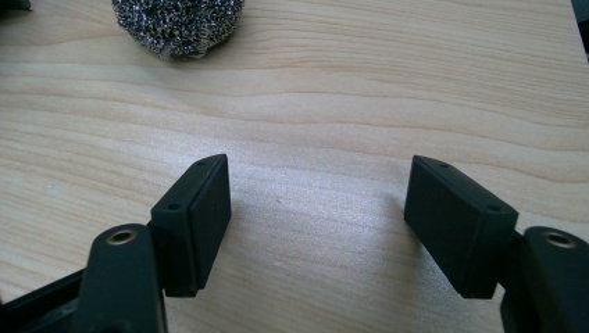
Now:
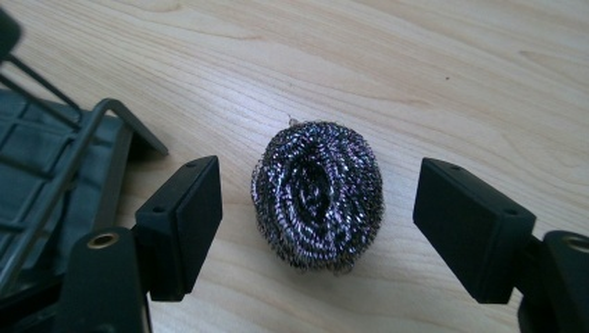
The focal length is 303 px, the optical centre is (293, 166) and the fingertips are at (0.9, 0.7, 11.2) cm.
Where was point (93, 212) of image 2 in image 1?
out of view
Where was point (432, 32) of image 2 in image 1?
out of view
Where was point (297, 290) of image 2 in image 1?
[171, 89]
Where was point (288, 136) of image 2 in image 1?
out of view
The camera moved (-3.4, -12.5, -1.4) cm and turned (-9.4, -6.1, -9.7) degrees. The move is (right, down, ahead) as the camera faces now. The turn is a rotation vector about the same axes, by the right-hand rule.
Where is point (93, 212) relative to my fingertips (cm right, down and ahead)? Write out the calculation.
In image 1: out of view, so can't triangulate
Depth ≈ 13.1 cm
Right of the camera = (x − centre x) × depth / focal length = (93 − 293) × 13.1 / 303 = -8.6 cm
Down from the camera = (y − centre y) × depth / focal length = (212 − 166) × 13.1 / 303 = 2.0 cm
Offset = (right, down, depth) − fingertips = (-8.6, 2.0, 13.1) − (0.9, 0.7, 11.2) = (-9.5, 1.3, 1.9) cm
Would the fingertips close on that exact spot? no
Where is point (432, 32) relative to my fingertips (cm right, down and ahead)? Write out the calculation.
In image 1: out of view, so can't triangulate
Depth ≈ 19.5 cm
Right of the camera = (x − centre x) × depth / focal length = (432 − 293) × 19.5 / 303 = 8.9 cm
Down from the camera = (y − centre y) × depth / focal length = (32 − 166) × 19.5 / 303 = -8.6 cm
Offset = (right, down, depth) − fingertips = (8.9, -8.6, 19.5) − (0.9, 0.7, 11.2) = (8.0, -9.3, 8.3) cm
Would the fingertips close on that exact spot? no
